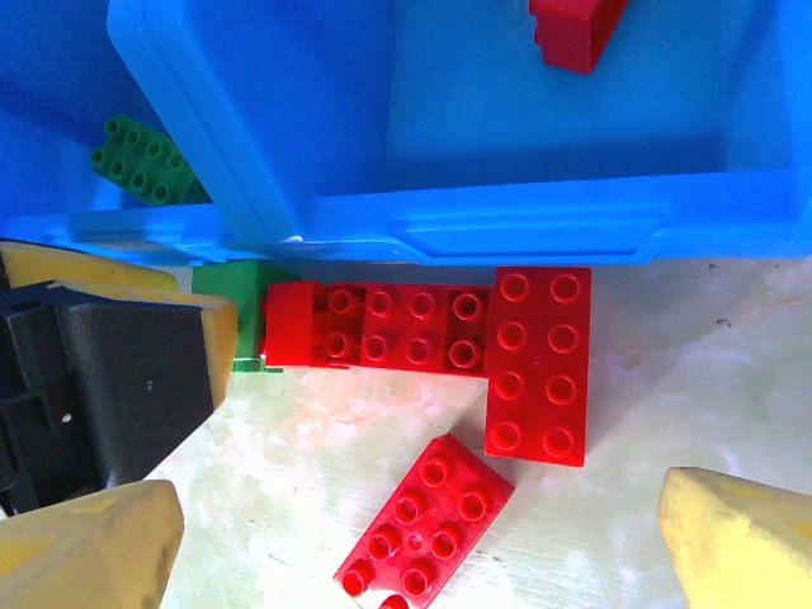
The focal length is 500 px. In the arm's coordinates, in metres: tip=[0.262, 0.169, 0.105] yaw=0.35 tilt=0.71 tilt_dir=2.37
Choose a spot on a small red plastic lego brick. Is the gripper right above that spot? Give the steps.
Small red plastic lego brick: pixel (449, 497)
Going straight down, the gripper lands at: (498, 456)
Error right in the picture ≈ -0.017 m
Error up in the picture ≈ -0.013 m
Picture right, in the arm's axes = (cos(yaw), sin(yaw)) = (cos(0.35), sin(0.35)) = (0.939, 0.343)
Picture up, in the arm's axes = (-sin(yaw), cos(yaw)) = (-0.343, 0.939)
Move = error right * picture right + error up * picture up = -0.017 * (0.939, 0.343) + (-0.013) * (-0.343, 0.939) = (-0.012, -0.018) m
Target = tip + move = (0.262, 0.169) + (-0.012, -0.018) = (0.250, 0.151) m
Distance to move = sqrt((-0.012)^2 + (-0.018)^2) = 0.022 m
Lined up (within 0.02 m)? 0.022 >= 0.02, so no
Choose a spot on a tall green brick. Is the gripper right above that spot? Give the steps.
Tall green brick: pixel (244, 282)
Going straight down, the gripper lands at: (498, 456)
Error right in the picture ≈ -0.090 m
Error up in the picture ≈ 0.065 m
Picture right, in the arm's axes = (cos(yaw), sin(yaw)) = (cos(0.35), sin(0.35)) = (0.939, 0.343)
Picture up, in the arm's axes = (-sin(yaw), cos(yaw)) = (-0.343, 0.939)
Move = error right * picture right + error up * picture up = -0.090 * (0.939, 0.343) + 0.065 * (-0.343, 0.939) = (-0.107, 0.030) m
Target = tip + move = (0.262, 0.169) + (-0.107, 0.030) = (0.155, 0.199) m
Distance to move = sqrt((-0.107)^2 + 0.030^2) = 0.111 m
Lined up (within 0.02 m)? 0.111 >= 0.02, so no
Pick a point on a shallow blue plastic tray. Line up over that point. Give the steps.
Shallow blue plastic tray: pixel (348, 130)
Going straight down, the gripper lands at: (498, 456)
Error right in the picture ≈ -0.043 m
Error up in the picture ≈ 0.115 m
Picture right, in the arm's axes = (cos(yaw), sin(yaw)) = (cos(0.35), sin(0.35)) = (0.939, 0.343)
Picture up, in the arm's axes = (-sin(yaw), cos(yaw)) = (-0.343, 0.939)
Move = error right * picture right + error up * picture up = -0.043 * (0.939, 0.343) + 0.115 * (-0.343, 0.939) = (-0.080, 0.093) m
Target = tip + move = (0.262, 0.169) + (-0.080, 0.093) = (0.182, 0.262) m
Distance to move = sqrt((-0.080)^2 + 0.093^2) = 0.123 m
Lined up already (within 0.02 m)? 0.123 >= 0.02, so no
